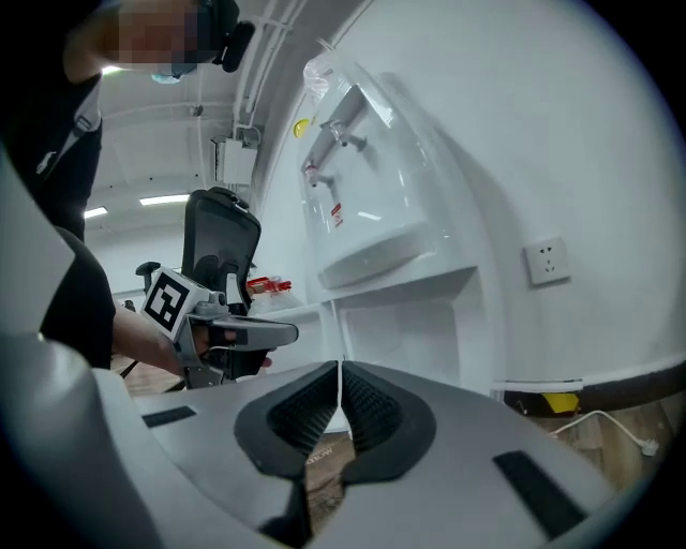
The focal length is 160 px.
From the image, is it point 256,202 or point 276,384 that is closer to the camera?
point 276,384

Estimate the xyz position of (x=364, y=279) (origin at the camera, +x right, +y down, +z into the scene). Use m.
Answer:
(0.028, -0.002, 0.214)

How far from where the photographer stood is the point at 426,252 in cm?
14.7

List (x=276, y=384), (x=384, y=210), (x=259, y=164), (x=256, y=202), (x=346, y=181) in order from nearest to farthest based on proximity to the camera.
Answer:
1. (x=276, y=384)
2. (x=384, y=210)
3. (x=346, y=181)
4. (x=259, y=164)
5. (x=256, y=202)

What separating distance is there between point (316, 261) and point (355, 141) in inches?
9.61

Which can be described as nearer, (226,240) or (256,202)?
(226,240)

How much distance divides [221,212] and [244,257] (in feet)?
0.978

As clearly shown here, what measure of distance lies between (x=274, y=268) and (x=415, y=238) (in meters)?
2.087

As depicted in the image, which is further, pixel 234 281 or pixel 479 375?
pixel 234 281

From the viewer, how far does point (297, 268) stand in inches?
51.30

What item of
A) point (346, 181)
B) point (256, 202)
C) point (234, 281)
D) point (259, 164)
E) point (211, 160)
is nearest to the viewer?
point (346, 181)

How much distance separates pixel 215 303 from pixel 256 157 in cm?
312.9

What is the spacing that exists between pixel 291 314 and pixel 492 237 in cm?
39.1

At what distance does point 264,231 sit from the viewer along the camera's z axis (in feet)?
7.923

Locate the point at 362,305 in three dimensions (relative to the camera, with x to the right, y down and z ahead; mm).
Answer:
(35, 45, 295)

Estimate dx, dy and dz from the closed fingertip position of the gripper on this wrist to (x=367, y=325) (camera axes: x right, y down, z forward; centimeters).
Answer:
(5.2, 3.2, 19.2)

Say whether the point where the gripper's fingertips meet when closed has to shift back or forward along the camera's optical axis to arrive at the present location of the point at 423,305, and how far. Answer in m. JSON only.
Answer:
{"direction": "forward", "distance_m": 0.092}

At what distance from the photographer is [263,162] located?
225.9 cm

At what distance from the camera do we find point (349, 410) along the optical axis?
0.284 feet

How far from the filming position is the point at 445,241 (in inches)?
5.19

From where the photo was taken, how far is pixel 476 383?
5.59 inches

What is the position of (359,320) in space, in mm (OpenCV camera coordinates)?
(32, 78, 314)

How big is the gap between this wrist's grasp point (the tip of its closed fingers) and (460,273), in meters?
0.152

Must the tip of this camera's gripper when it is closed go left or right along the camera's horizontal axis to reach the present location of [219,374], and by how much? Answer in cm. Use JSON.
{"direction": "left", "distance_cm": 15.1}

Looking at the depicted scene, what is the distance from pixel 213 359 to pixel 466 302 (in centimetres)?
30.5

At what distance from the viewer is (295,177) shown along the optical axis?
1.175m

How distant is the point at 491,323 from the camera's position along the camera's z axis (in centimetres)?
13.0
